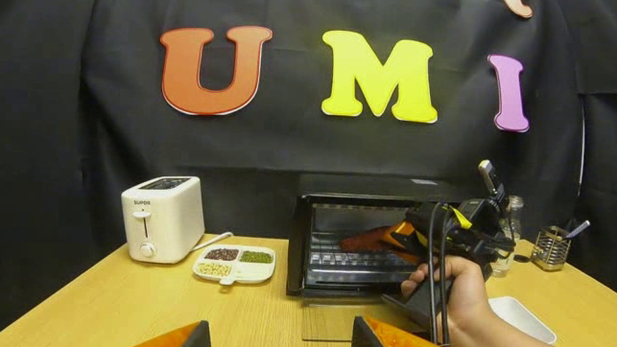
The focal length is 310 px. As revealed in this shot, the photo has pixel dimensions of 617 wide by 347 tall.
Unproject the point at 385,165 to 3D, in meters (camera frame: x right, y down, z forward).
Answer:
(0.200, -0.026, 0.782)

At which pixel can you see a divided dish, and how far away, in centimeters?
[235, 265], 52.1 centimeters

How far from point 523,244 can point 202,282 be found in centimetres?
80.4

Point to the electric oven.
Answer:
(361, 246)

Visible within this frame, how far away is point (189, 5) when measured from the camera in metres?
0.711

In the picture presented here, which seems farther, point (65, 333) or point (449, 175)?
point (449, 175)

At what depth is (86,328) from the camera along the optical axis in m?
0.284

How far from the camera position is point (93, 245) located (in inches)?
27.59

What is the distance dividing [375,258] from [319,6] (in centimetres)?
76.5

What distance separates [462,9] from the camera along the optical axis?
0.781 meters

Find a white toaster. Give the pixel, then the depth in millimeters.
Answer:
(162,218), 496 millimeters

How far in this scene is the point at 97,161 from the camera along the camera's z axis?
710 mm

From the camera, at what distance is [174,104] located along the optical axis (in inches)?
28.66

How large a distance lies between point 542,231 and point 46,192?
3.906ft

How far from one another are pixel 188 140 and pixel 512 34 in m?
1.088

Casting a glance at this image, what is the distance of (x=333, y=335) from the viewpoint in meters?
0.354

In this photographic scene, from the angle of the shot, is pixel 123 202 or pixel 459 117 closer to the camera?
pixel 123 202

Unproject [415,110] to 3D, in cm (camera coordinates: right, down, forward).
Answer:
(29.4, -19.7, 78.7)

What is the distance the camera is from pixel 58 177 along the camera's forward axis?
0.581 metres

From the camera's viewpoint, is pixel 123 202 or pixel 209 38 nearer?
pixel 123 202
